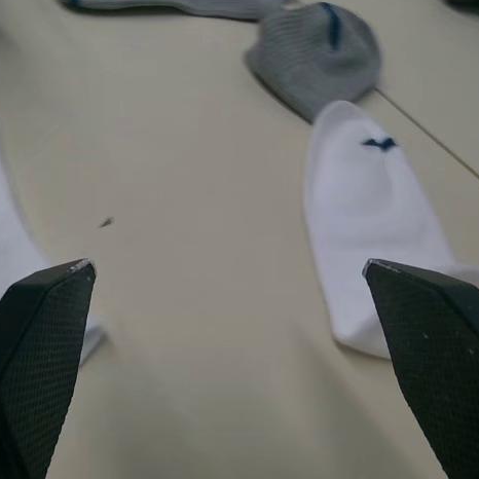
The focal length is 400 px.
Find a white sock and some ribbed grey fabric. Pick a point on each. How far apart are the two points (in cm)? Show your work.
White sock: at (368, 211), depth ≈ 21.1 cm
Ribbed grey fabric: at (316, 54), depth ≈ 27.2 cm
Gap in the image plane ≈ 11.0 cm
Depth gap = 27.2 − 21.1 = 6.1 cm
Distance = √(gap in the image plane² + depth gap²) = √(11.0² + 6.1²) = 12.6 cm
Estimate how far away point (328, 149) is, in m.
0.239
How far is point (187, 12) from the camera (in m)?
0.309
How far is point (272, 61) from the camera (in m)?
0.270
